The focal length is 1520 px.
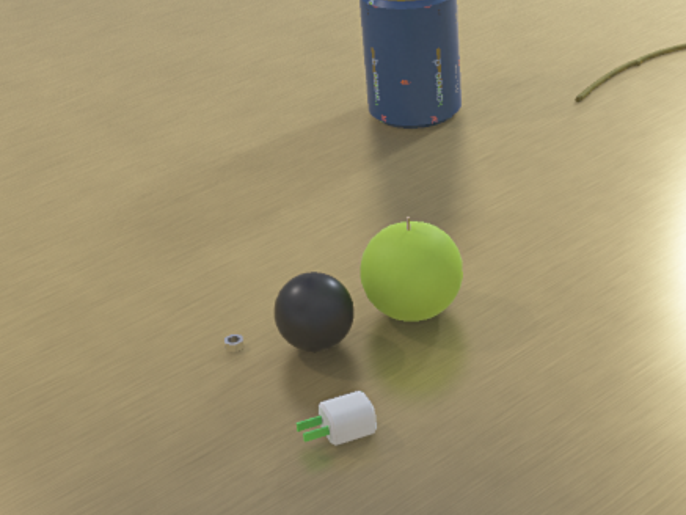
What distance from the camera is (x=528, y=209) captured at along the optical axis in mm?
1248

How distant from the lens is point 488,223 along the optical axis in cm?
123.3

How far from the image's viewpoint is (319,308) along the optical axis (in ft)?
3.470

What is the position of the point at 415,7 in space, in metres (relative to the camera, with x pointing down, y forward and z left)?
(-0.218, 1.333, -0.063)

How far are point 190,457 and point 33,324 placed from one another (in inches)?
8.69

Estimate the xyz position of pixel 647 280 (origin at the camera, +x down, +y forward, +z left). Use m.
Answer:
(0.017, 1.138, -0.230)

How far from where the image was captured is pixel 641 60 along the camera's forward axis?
148.1 centimetres

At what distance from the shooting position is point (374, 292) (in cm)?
109.2

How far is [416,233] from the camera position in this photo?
3.575 feet

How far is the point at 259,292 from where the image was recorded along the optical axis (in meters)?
1.169

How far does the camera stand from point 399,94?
1376mm

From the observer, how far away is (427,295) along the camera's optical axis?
1.080m

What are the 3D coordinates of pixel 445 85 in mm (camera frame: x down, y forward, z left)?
(-155, 1379, -92)
